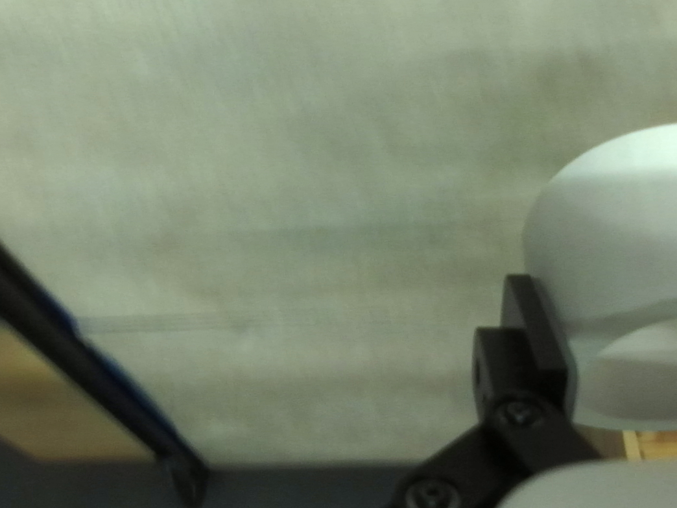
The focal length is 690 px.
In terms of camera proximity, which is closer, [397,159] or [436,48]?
[436,48]

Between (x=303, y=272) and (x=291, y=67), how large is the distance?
0.137 meters

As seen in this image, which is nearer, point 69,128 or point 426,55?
point 426,55

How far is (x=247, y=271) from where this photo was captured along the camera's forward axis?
14.02 inches

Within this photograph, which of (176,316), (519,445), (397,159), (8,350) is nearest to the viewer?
(519,445)

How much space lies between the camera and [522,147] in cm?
26.9

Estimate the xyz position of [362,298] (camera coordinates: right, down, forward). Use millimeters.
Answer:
(13, 24, 376)

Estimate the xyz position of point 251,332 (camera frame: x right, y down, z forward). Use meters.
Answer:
(-0.051, 0.047, 0.415)

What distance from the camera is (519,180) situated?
0.939 feet

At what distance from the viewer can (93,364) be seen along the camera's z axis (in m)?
0.436

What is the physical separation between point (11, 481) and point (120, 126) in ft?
1.878

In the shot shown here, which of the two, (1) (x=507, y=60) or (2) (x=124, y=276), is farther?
(2) (x=124, y=276)

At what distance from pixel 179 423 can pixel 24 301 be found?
0.740 feet

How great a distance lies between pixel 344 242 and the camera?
330 mm

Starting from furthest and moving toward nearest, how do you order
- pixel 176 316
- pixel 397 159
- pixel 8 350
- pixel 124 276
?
pixel 8 350, pixel 176 316, pixel 124 276, pixel 397 159

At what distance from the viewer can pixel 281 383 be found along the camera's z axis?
1.587 feet

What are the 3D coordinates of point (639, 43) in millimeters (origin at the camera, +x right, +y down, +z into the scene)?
(97, -68, 222)

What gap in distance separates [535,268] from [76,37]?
0.169m

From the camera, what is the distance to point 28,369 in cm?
47.2

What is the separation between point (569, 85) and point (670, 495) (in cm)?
19.2

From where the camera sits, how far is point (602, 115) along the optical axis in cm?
25.1

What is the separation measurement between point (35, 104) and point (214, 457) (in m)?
0.450

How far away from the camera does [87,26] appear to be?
0.754ft
